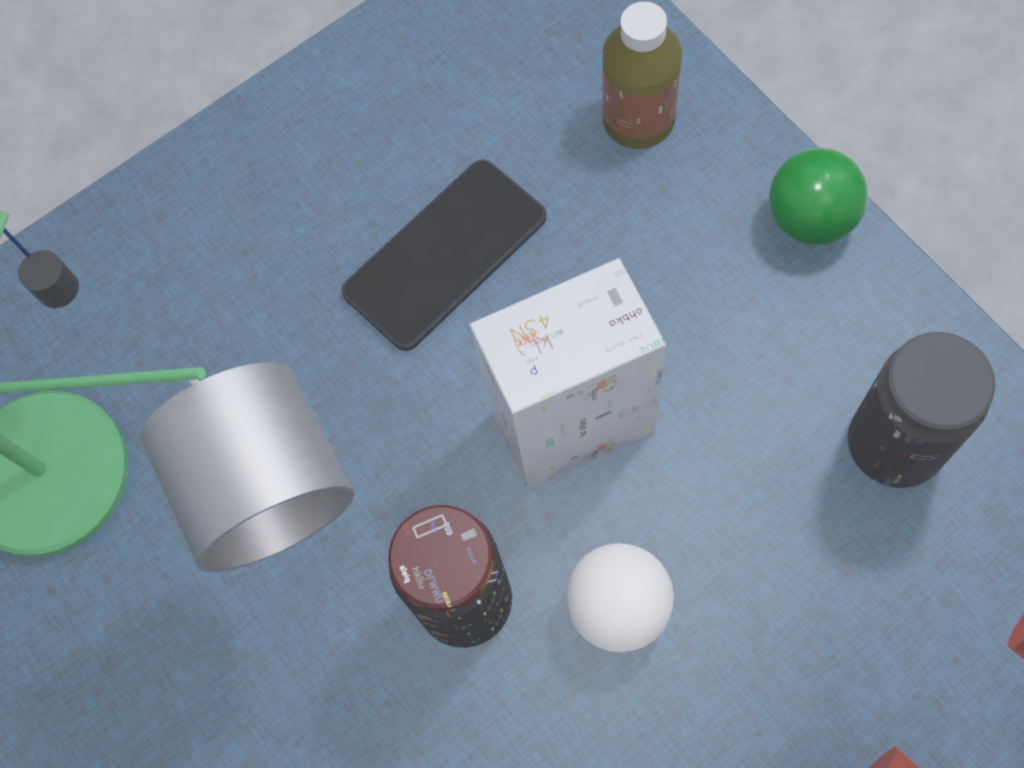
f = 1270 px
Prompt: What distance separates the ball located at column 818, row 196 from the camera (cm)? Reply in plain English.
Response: The ball located at column 818, row 196 sits about 84cm away.

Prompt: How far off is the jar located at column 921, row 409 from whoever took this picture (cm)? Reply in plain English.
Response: About 72cm from the camera.

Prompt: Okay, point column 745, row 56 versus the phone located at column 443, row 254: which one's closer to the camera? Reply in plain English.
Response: The phone located at column 443, row 254.

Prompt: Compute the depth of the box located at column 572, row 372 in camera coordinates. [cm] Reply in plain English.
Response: It's about 71cm away.

